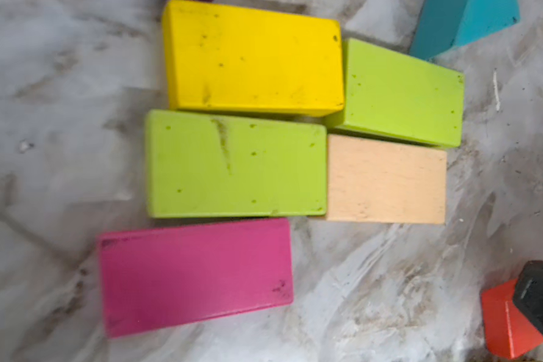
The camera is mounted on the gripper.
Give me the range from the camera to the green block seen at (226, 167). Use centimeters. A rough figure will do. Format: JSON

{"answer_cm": 13}

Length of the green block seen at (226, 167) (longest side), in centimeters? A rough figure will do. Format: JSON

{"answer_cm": 6}

